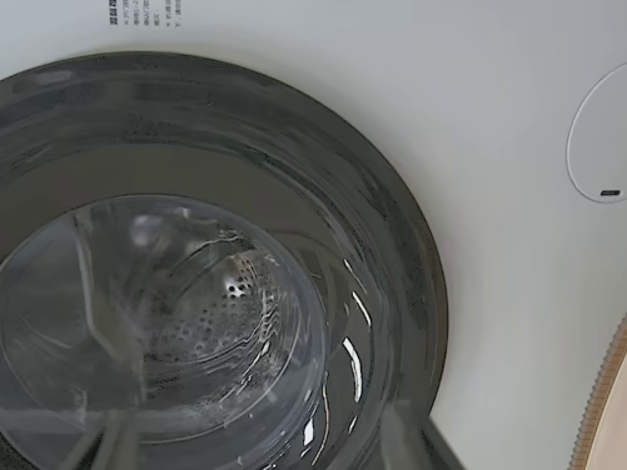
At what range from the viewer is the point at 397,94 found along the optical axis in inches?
18.18

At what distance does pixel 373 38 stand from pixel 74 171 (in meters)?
0.222

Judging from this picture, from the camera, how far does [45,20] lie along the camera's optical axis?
389mm

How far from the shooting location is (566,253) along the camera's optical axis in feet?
1.811

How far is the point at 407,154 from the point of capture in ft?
1.576

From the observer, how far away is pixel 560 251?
1.807 ft

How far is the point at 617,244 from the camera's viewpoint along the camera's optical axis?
1.845 feet

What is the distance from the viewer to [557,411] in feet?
2.050

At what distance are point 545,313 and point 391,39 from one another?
11.16 inches

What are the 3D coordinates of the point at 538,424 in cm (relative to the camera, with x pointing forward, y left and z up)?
(62.6, -22.5, -19.2)

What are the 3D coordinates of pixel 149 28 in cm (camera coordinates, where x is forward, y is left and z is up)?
(40.4, 10.4, 13.0)

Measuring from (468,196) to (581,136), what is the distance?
3.79 inches

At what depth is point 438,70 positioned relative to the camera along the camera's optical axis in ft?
1.522

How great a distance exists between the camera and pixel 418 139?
0.478m

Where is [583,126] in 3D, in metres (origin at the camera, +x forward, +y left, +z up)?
(0.510, -0.205, 0.080)

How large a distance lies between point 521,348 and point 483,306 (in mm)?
67

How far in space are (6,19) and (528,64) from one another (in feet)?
1.165

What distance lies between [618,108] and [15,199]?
451 mm
